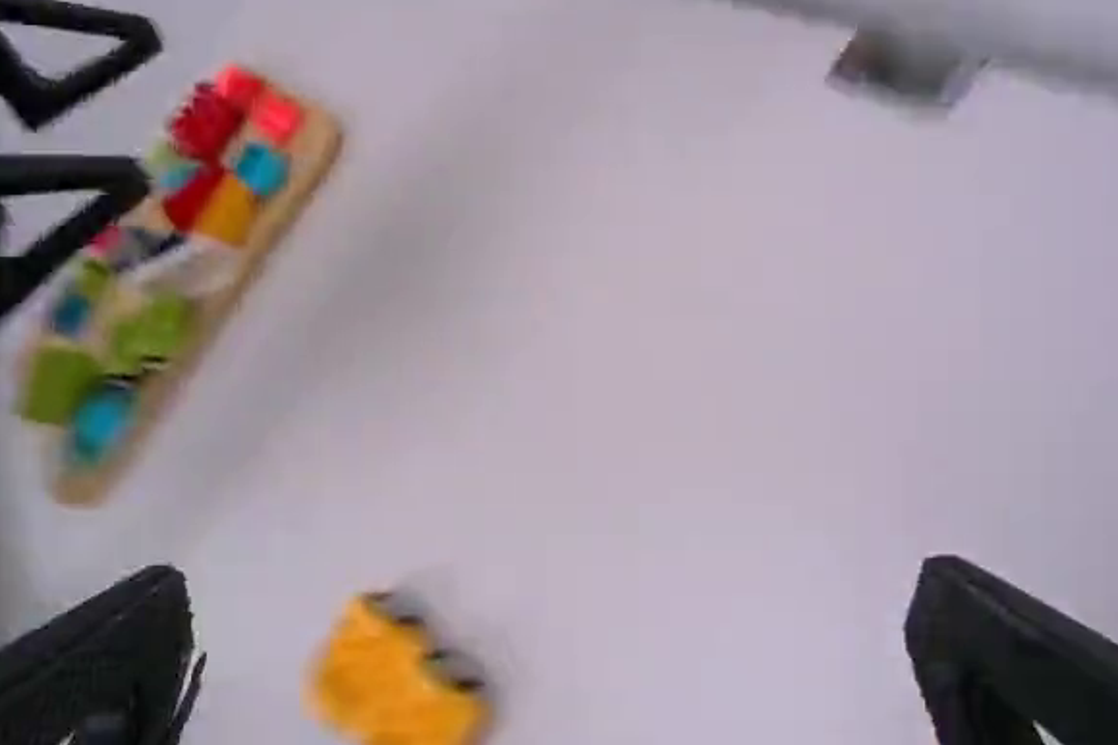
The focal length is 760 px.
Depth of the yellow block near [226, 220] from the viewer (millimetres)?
610mm, roughly.
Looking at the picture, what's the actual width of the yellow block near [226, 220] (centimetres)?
About 3.7cm across.
